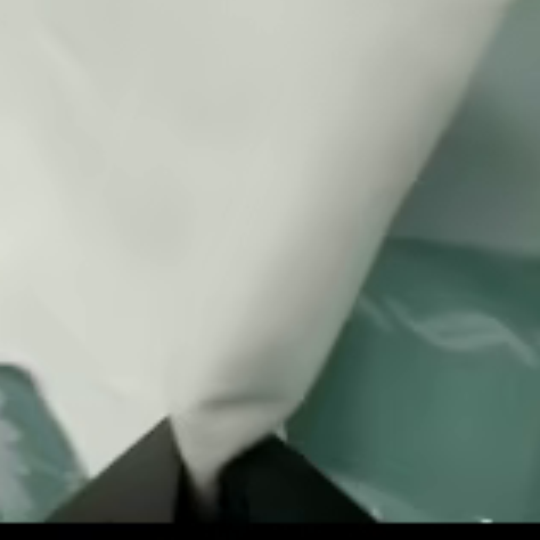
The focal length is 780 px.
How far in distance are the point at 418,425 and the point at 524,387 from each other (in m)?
0.031

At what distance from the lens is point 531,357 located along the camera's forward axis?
0.163 metres

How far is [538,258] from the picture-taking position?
0.154 m

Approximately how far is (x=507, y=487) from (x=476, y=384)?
2.4 centimetres

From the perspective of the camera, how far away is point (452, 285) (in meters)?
0.165

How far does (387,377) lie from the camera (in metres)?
0.190

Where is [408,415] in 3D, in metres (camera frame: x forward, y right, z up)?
(0.190, 0.033, -0.035)

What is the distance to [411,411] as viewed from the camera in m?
0.189

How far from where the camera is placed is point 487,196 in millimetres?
154

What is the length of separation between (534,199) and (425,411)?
60mm

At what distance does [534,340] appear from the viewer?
6.33 inches

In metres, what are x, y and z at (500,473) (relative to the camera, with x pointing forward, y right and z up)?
(0.177, 0.050, -0.045)

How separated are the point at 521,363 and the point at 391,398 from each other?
0.120 feet

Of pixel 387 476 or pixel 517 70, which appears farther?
pixel 387 476

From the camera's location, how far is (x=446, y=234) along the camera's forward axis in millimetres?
162

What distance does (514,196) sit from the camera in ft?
0.495

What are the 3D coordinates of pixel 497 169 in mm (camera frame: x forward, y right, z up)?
(150, 42, 19)

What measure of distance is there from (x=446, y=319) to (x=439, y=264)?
1.2cm
